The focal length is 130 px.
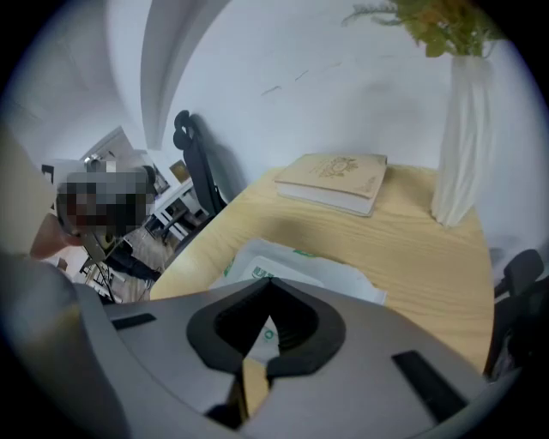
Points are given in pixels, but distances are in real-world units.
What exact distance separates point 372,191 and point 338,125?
220 mm

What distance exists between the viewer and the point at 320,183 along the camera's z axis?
0.224 metres

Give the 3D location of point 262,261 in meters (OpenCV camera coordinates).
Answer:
(-0.015, 0.059, 0.164)

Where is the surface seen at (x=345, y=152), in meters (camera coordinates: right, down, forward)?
(0.192, -0.176, 0.306)

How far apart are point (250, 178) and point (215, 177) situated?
44.3cm

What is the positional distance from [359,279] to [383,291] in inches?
1.21

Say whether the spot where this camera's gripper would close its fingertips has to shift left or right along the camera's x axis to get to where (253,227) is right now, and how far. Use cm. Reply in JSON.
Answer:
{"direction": "left", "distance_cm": 4.1}

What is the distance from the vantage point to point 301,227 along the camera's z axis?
0.234 m

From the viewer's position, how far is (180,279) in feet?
0.828

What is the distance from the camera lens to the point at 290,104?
0.962ft

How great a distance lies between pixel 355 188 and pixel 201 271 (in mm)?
338

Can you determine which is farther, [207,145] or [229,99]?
[207,145]

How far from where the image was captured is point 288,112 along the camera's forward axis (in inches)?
12.47

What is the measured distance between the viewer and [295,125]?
1.102 feet

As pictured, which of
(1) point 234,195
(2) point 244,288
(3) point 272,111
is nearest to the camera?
(2) point 244,288

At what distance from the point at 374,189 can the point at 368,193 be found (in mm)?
14

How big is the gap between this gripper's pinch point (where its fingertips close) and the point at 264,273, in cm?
4.9

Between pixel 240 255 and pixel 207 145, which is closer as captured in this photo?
pixel 240 255

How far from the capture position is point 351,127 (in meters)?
0.252

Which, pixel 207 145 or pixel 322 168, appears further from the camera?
pixel 207 145

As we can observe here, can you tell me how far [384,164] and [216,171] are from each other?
37.48 inches

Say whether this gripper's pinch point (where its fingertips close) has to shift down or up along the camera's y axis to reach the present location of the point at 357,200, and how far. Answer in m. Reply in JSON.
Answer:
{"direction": "up", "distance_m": 0.079}

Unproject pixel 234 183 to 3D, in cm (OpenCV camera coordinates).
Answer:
(-26.8, -22.2, 83.5)

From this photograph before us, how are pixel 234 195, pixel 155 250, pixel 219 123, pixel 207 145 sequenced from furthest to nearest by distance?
1. pixel 155 250
2. pixel 234 195
3. pixel 207 145
4. pixel 219 123

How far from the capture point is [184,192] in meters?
1.269

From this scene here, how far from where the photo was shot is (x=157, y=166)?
68.15 inches

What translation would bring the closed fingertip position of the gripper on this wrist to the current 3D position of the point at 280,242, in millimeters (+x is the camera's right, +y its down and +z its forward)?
(18, -8, 122)
